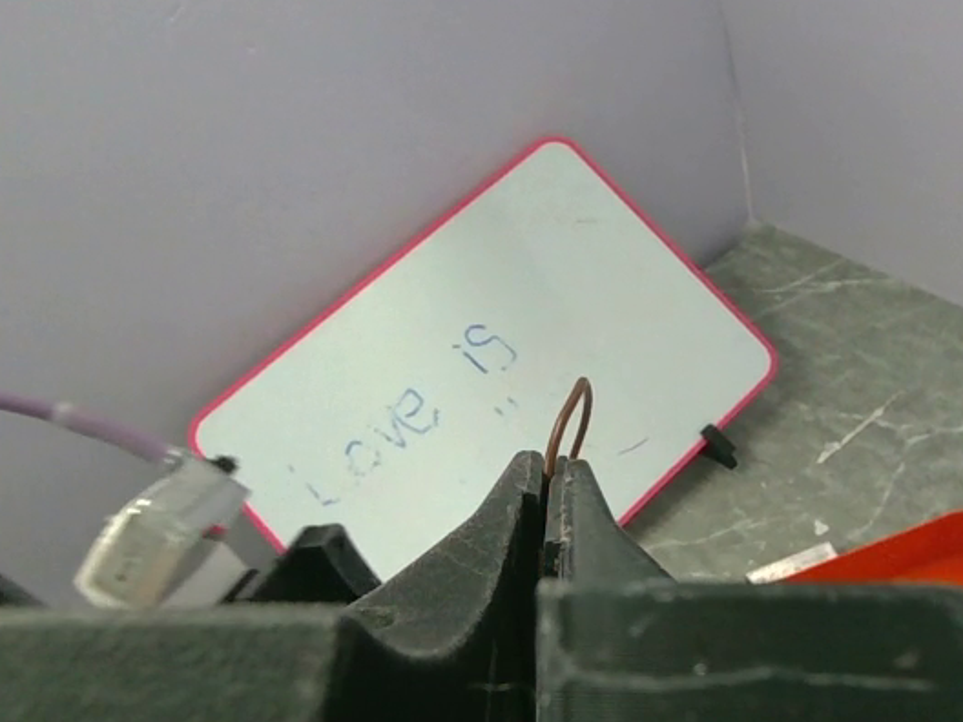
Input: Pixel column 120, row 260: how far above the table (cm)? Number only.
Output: 33.1
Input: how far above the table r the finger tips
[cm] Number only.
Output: 44.8
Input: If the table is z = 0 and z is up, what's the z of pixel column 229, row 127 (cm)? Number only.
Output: 37.2
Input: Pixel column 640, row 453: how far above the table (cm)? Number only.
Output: 5.2
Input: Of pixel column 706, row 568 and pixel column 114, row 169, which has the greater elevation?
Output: pixel column 114, row 169
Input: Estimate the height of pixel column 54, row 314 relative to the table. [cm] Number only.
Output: 32.2
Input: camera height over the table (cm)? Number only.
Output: 55.9
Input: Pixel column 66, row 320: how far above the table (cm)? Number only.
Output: 31.4
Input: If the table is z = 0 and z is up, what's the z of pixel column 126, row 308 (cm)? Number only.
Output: 29.8
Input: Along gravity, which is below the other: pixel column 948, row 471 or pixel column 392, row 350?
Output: pixel column 948, row 471
